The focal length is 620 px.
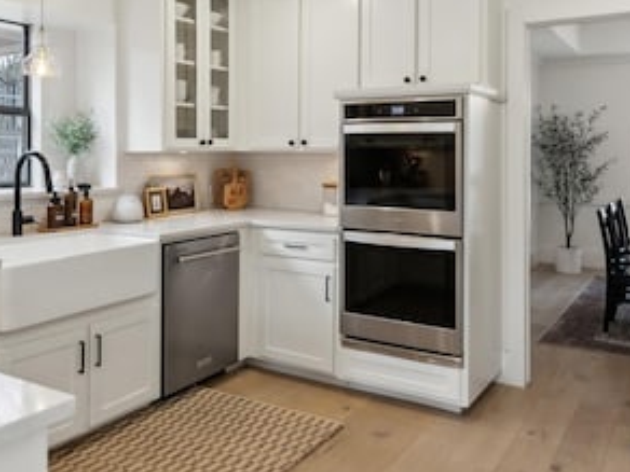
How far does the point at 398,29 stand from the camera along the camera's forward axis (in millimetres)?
3493

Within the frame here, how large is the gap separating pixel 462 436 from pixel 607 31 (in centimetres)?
432

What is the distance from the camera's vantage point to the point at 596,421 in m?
3.23

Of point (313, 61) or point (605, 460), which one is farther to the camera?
point (313, 61)

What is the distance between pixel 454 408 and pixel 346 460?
72 centimetres

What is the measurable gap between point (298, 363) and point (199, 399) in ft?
2.00

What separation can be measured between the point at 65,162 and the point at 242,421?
6.14 feet

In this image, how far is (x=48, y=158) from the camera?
12.2 ft

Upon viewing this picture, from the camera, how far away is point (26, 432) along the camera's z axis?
1044 millimetres

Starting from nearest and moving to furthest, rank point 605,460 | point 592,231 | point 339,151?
1. point 605,460
2. point 339,151
3. point 592,231

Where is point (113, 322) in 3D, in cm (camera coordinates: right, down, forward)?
(-94, 38, 299)

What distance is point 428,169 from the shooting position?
319 centimetres

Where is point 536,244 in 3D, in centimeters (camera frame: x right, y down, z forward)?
(259, 6, 735)

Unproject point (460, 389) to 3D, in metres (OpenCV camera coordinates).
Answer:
(0.73, 0.74, 3.24)

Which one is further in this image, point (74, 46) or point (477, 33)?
point (74, 46)

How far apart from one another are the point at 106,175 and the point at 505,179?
2403mm

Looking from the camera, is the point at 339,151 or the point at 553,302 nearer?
the point at 339,151

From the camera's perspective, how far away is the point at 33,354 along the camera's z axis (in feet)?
8.75

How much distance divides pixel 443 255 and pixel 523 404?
3.10ft

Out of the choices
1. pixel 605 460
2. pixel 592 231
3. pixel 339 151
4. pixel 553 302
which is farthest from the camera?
pixel 592 231

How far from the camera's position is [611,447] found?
9.75ft

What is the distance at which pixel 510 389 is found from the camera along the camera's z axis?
3664mm

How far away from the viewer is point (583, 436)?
10.1ft
